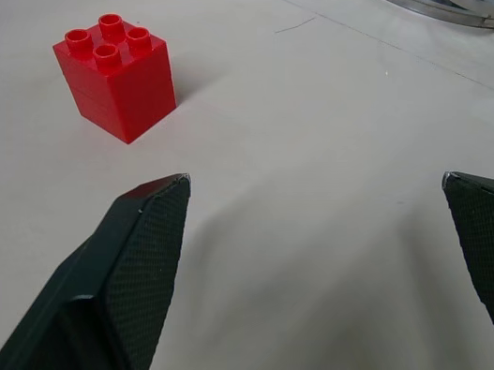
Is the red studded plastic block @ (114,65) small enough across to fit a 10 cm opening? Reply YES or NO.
YES
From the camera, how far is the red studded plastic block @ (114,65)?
5.4 in
